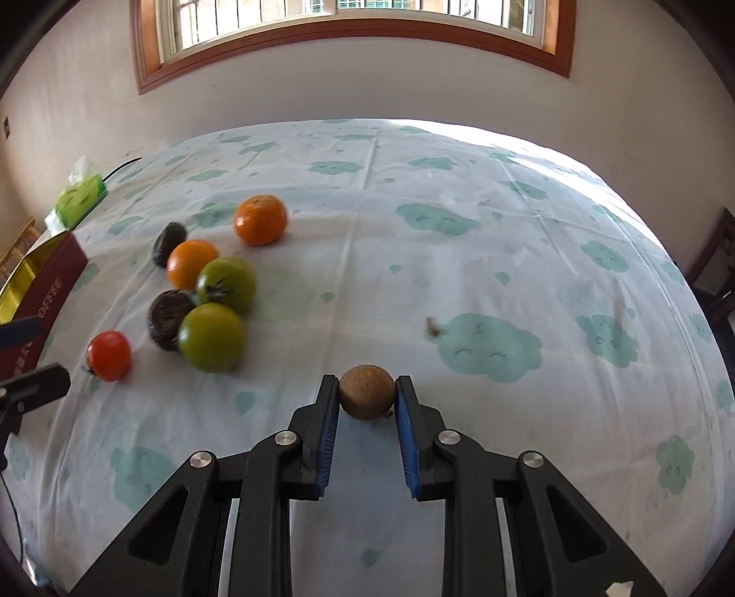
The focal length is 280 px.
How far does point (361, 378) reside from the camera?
10.8 centimetres

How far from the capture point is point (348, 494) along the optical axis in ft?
0.327

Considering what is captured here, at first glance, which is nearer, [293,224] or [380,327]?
[380,327]

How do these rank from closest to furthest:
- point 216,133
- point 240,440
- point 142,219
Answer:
point 240,440 → point 142,219 → point 216,133

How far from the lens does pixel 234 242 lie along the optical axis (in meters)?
0.206

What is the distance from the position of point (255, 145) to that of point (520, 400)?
1.578 feet

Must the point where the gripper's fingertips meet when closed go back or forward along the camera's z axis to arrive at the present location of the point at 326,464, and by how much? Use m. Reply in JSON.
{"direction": "back", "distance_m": 0.054}

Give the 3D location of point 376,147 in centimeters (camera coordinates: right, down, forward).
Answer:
(1.5, -22.5, 34.0)

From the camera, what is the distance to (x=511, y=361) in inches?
5.45

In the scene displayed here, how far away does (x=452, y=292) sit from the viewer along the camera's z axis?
17.0 centimetres

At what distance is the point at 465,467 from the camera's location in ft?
0.201

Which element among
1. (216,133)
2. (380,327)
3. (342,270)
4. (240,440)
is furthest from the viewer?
(216,133)

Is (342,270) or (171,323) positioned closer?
(171,323)

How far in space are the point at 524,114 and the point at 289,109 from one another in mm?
749

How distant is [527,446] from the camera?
10.9cm

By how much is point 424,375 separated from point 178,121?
1177 mm

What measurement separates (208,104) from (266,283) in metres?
0.980

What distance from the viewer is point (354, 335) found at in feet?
0.493

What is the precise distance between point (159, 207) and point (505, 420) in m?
0.399

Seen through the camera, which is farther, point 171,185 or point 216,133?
point 216,133

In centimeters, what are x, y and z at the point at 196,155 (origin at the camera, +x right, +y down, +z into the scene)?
(-30.5, -28.3, 38.5)

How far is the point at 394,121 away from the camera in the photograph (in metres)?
0.442

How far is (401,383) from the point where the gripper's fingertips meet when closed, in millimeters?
26

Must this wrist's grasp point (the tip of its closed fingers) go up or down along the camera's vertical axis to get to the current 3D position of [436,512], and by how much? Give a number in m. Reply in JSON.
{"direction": "down", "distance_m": 0.047}

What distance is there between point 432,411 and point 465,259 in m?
0.129

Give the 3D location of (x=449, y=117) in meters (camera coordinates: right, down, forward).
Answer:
(0.257, -0.594, 0.686)

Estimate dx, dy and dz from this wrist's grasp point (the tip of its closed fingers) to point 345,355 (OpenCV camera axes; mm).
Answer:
(-11, -14, 13)
